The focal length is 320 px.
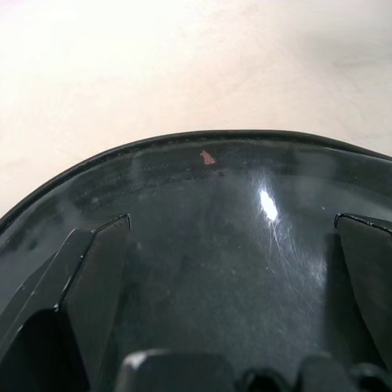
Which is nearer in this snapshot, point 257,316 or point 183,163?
point 257,316

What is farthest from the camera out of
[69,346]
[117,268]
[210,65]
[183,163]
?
[210,65]

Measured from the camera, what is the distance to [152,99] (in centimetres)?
19.1

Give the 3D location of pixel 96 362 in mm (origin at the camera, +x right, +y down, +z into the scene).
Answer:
(-21, 36, 70)

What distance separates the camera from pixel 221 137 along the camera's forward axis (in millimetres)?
132

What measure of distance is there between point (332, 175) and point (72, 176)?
10.1 cm

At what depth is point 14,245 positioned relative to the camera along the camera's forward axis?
11.4 centimetres

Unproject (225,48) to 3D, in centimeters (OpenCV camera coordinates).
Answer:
(2.1, -10.2, 22.2)

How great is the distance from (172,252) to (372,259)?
0.059 metres

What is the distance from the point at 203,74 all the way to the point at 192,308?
0.154 m

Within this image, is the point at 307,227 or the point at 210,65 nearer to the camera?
the point at 307,227

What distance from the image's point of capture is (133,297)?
102 mm

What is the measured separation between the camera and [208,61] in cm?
21.4

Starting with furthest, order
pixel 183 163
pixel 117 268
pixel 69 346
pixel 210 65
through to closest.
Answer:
pixel 210 65
pixel 183 163
pixel 117 268
pixel 69 346

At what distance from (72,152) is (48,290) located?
0.384 feet

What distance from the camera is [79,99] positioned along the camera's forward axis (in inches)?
7.91

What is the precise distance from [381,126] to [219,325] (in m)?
0.128

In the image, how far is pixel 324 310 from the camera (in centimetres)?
9.0

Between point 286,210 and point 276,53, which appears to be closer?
point 286,210

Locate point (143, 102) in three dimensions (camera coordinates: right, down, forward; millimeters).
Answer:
(-31, -55, 190)

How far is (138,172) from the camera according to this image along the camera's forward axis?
0.129m

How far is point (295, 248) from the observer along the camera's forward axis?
0.102 meters
